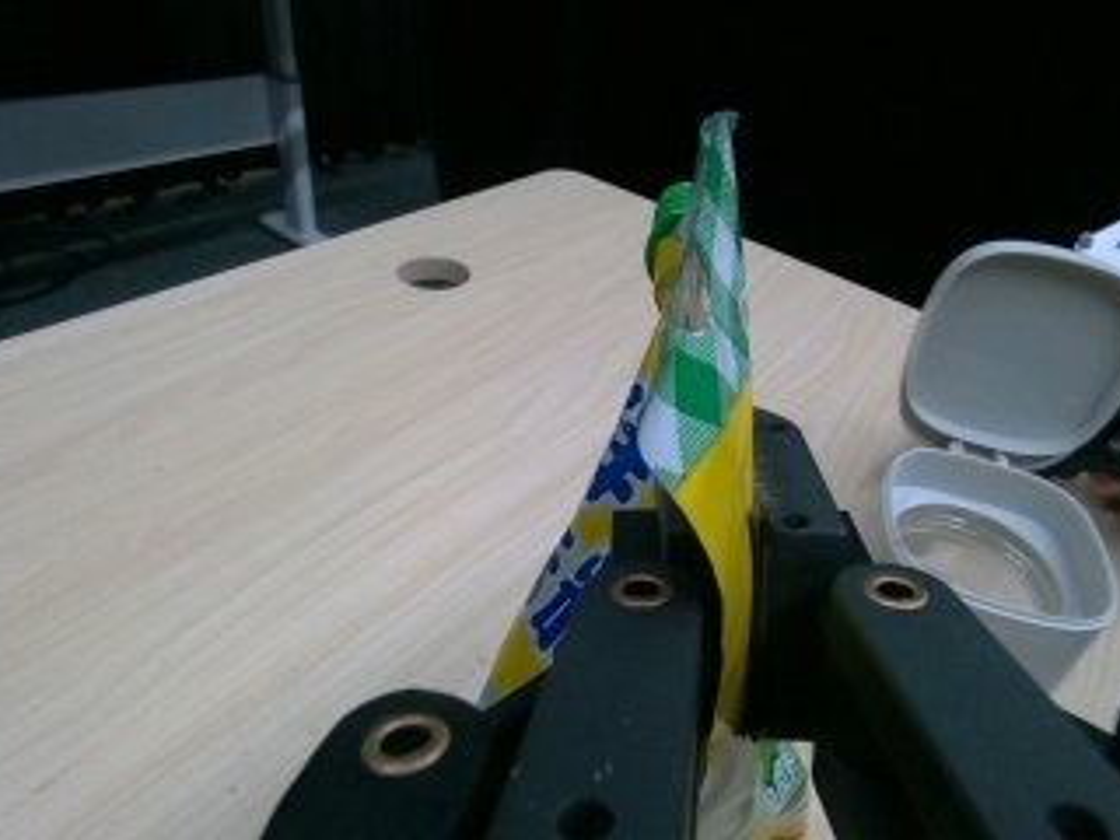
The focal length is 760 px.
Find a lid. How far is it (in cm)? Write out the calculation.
Pixel: (1037, 327)
Endpoints: (993, 449), (1067, 248)
Apparent size = √((1067 − 993)² + (449 − 248)²) = 214 px
Actual size ≈ 7.8 cm
Depth = focal length × actual size / apparent size = 760 × 7.8 / 214 = 27.7 cm
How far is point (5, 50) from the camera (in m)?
1.375
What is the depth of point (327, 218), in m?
2.054
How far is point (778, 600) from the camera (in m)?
0.081
